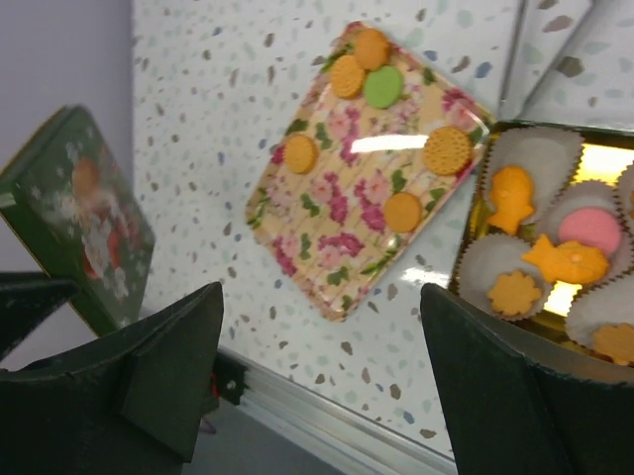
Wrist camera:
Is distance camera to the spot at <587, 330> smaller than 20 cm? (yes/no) No.
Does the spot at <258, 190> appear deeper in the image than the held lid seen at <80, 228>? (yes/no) Yes.
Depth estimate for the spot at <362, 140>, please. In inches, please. About 17.4 in.
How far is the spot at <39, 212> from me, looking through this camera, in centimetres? About 24.9 cm.
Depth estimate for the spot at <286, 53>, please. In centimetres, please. About 49.6 cm.
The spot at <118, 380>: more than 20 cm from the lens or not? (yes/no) No.
